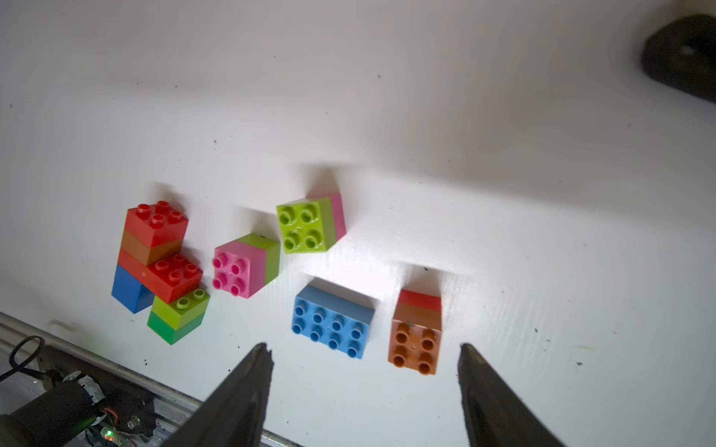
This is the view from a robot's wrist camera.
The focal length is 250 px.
If the lime brick seen at (177, 312) were pushed directly toward the centre of the photo, which way would it move in the image, left or right? Format: JSON
Answer: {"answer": "right"}
Suppose the image is cut down the middle and the two halves trade places. Would the pink brick seen at (239, 259) then sit in the right-hand half? Format: JSON
Answer: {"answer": "yes"}
Reading this photo right to left, which comes first, the orange lego brick seen at (147, 255) or the long blue brick seen at (324, 312)? Format: JSON
Answer: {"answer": "the long blue brick"}
Reading this image like a line of Arabic text, which would you reach first, the lime brick seen at (177, 312) or the long blue brick seen at (324, 312)? Format: JSON
Answer: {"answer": "the long blue brick"}
